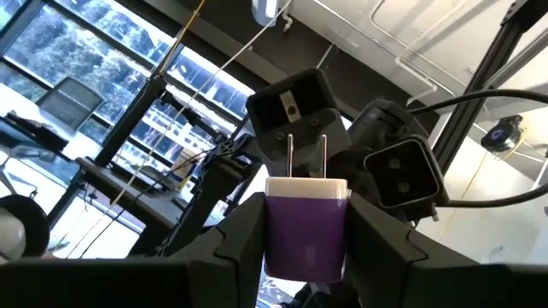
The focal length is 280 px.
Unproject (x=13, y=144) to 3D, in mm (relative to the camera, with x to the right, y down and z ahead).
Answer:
(-1939, -93, 2021)

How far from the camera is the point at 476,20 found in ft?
7.26

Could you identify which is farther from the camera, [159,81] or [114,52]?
[114,52]

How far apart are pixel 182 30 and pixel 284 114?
10.916 feet

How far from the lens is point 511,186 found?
3.09m

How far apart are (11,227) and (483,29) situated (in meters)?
3.00

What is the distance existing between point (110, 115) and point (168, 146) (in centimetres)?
72.4

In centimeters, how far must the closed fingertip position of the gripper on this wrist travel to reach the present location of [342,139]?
8.6

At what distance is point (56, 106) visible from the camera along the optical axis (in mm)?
2449

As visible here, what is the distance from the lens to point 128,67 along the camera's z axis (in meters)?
3.16

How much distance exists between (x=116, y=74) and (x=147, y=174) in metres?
2.61

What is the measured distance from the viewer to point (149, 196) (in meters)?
0.99

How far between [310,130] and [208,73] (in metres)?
3.37

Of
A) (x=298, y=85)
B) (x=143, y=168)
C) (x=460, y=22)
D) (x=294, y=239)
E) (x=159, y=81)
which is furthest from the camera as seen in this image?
(x=460, y=22)

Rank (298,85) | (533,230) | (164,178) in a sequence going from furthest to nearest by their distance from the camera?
(533,230) → (164,178) → (298,85)

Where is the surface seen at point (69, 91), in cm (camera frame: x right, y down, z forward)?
(-190.7, -60.5, 252.8)

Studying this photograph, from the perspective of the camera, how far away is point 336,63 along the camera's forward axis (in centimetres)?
341.2

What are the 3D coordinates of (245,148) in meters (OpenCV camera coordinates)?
(-0.054, -0.014, 0.477)

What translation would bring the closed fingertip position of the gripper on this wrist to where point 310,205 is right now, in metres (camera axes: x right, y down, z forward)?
(0.001, -0.003, -0.016)

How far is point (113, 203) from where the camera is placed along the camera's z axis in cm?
90.3

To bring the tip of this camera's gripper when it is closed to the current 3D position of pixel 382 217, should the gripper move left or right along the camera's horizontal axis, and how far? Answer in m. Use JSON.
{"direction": "right", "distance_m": 0.021}

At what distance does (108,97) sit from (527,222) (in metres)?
4.75

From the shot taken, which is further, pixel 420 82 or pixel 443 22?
pixel 420 82

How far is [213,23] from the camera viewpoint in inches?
125.47

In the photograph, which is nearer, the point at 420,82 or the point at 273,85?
the point at 273,85

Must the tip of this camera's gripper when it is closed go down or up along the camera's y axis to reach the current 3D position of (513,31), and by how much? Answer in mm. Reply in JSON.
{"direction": "up", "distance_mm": 278}

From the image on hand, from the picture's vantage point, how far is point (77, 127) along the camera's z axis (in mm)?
2422
